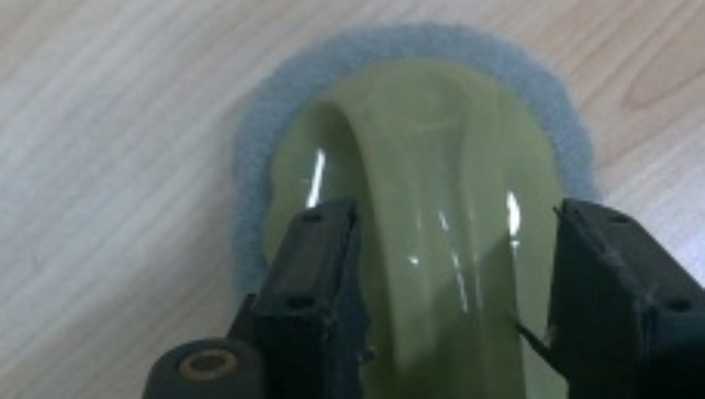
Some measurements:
**Identify whichever of the spot at x=205, y=63 and the spot at x=221, y=378 lies farther from the camera.
A) the spot at x=205, y=63 B) the spot at x=221, y=378**
A)

**Estimate the distance from the camera to the spot at x=199, y=208.
A) 9.1 cm B) 16.2 cm**
B)

**Check: the spot at x=69, y=258 nearer than 9.1 cm to camera?
A) No B) Yes**
A)

